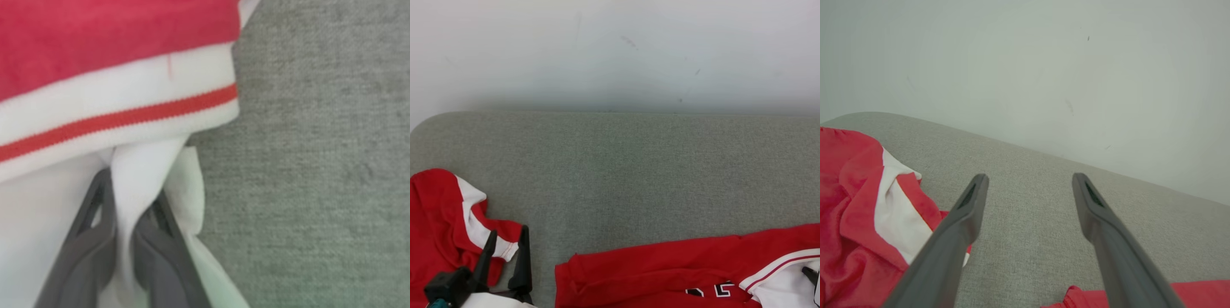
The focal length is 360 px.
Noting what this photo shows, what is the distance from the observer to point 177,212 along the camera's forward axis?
8.9 centimetres

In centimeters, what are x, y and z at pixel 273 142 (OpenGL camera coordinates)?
(1.6, 0.3, -9.2)

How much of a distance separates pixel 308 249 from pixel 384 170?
2.5cm

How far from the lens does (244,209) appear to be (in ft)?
0.302

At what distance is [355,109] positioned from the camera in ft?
0.304

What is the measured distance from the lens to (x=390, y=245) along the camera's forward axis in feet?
0.304

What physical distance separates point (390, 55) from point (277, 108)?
0.093 ft

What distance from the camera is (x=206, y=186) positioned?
0.301ft

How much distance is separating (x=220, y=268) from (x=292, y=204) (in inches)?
0.89

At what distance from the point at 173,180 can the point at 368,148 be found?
0.149ft

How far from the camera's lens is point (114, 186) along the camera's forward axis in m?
0.083

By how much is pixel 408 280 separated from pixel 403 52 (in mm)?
52

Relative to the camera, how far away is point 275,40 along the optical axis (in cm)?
9.3

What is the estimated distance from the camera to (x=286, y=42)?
0.093 meters

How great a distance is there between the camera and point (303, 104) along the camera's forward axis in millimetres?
93

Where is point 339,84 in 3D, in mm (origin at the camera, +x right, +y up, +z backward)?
(31, 17, -93)

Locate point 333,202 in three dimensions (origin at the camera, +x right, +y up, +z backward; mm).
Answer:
(29, -11, -93)
